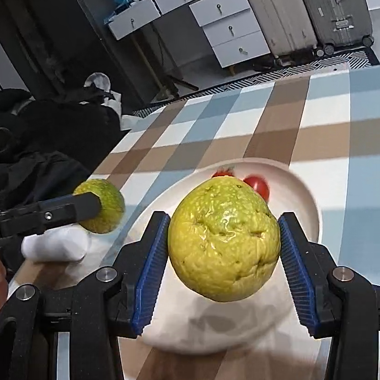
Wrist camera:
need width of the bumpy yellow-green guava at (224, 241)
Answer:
48 mm
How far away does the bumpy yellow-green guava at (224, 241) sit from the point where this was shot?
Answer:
98 mm
